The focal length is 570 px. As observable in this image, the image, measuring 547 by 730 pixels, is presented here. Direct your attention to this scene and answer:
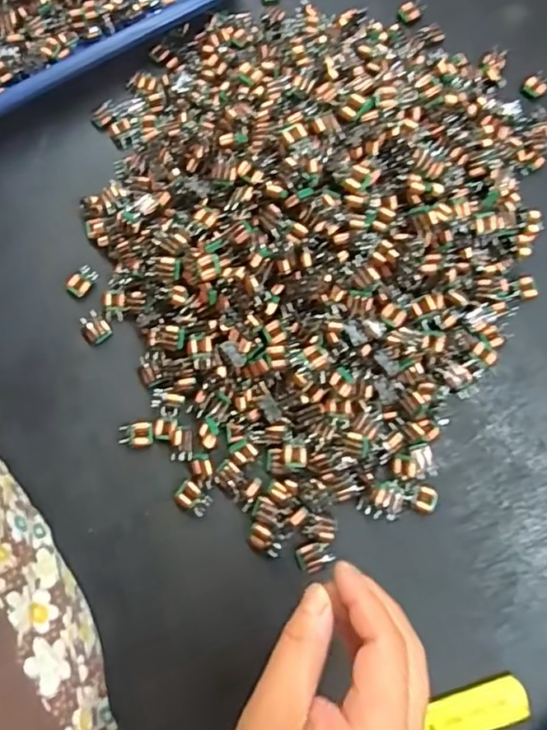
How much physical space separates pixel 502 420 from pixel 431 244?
12.6cm

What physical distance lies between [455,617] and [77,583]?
0.22 m

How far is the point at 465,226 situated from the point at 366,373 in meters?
0.11

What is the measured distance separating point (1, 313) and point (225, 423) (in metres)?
0.17

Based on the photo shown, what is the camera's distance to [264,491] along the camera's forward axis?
1.210 feet

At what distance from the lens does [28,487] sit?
13.95 inches

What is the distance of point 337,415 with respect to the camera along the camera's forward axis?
0.37 metres

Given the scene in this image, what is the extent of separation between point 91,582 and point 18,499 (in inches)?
2.68

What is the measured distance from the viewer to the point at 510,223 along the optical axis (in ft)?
1.24

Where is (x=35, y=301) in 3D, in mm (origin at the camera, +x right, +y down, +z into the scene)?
(-164, -47, 366)

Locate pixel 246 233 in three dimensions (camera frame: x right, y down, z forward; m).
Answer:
(-0.018, -0.083, 0.331)

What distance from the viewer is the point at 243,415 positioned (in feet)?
1.21

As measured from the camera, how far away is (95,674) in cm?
34.1

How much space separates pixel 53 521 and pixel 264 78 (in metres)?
0.30

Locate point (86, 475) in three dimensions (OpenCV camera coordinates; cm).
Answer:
(-11.9, 6.3, 36.2)

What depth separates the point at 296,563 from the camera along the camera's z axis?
14.57 inches

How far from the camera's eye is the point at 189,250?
0.34 metres

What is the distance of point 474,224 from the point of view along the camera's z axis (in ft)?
1.17
